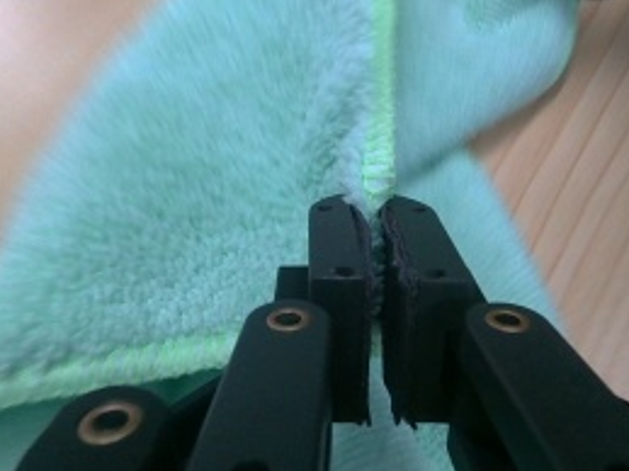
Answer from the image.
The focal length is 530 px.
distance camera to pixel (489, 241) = 149 mm
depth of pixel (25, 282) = 138 mm
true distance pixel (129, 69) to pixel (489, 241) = 125 mm
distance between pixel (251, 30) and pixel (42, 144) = 76 mm
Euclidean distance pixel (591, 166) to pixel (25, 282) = 168 mm
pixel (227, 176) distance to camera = 157 mm
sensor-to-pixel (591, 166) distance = 164 mm
